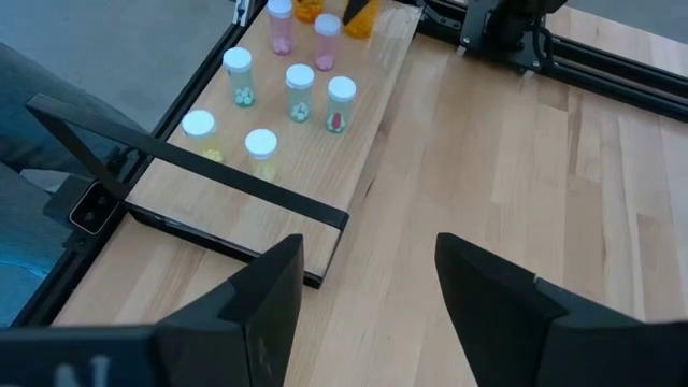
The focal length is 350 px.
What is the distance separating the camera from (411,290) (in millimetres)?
367

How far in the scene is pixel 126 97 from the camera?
140.3 centimetres

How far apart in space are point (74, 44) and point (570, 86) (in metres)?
1.853

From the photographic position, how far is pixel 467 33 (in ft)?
1.697

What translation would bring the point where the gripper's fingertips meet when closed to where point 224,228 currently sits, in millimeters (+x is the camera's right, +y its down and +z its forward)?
(-122, 15, 215)

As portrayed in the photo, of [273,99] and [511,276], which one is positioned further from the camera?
[273,99]

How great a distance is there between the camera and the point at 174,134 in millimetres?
361

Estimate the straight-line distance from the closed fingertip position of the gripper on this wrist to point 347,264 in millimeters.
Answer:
269

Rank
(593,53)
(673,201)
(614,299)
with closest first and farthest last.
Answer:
1. (614,299)
2. (673,201)
3. (593,53)

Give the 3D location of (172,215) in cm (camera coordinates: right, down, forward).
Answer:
(-16.0, 2.2, 32.4)

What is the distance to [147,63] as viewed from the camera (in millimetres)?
1487

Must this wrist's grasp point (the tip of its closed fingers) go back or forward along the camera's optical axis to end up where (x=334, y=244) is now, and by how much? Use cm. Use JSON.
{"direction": "forward", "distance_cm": 22.3}

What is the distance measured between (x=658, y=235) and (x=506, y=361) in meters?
0.506

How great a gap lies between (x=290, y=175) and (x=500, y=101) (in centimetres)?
33.6

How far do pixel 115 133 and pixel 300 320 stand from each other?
0.231 meters

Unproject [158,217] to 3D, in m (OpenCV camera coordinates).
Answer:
(-0.173, 0.024, 0.324)

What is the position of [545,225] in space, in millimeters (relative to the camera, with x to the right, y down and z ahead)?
(245, 40, 420)

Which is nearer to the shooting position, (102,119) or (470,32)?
(102,119)

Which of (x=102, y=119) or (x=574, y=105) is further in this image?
(x=574, y=105)

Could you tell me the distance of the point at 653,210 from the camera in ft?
1.472

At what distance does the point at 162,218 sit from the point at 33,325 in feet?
0.480

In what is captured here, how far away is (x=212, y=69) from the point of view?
17.74 inches

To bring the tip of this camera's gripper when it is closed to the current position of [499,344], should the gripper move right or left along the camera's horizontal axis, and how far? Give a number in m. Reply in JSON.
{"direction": "right", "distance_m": 0.024}

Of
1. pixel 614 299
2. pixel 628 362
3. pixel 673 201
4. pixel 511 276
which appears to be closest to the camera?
pixel 628 362

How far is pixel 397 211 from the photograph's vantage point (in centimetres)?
40.6

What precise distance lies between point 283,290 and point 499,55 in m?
0.546

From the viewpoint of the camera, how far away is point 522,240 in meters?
0.408
